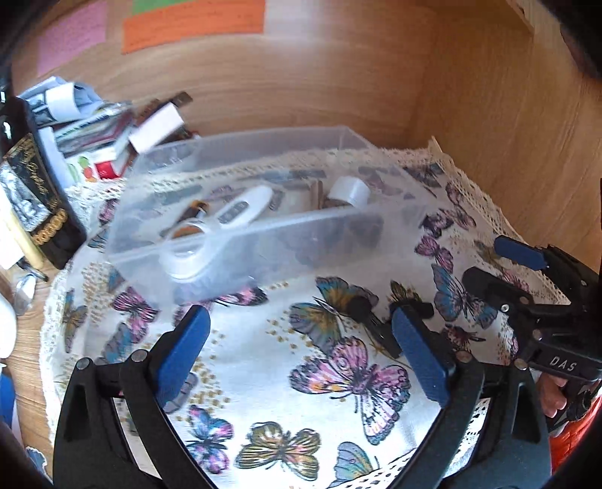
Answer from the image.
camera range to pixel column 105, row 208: 8.2 inches
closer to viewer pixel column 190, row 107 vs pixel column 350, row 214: Pixel column 350, row 214
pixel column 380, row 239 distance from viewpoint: 7.8 inches
